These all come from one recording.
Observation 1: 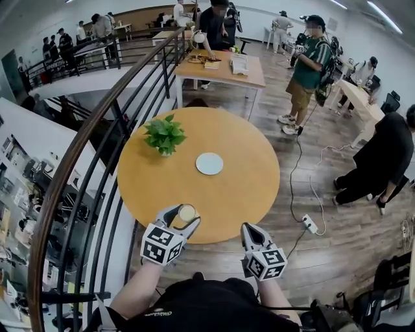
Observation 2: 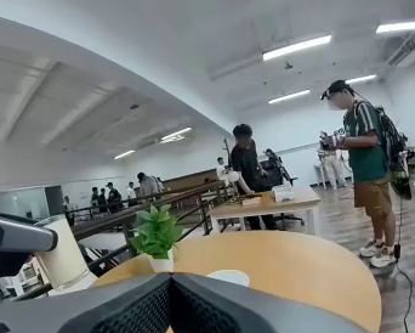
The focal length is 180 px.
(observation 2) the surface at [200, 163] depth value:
6.3 m
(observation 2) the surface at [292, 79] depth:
5.3 m
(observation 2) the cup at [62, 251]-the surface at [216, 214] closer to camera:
the cup at [62, 251]
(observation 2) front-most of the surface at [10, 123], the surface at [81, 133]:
the surface at [10, 123]
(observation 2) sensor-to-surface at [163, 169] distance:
6.2 m
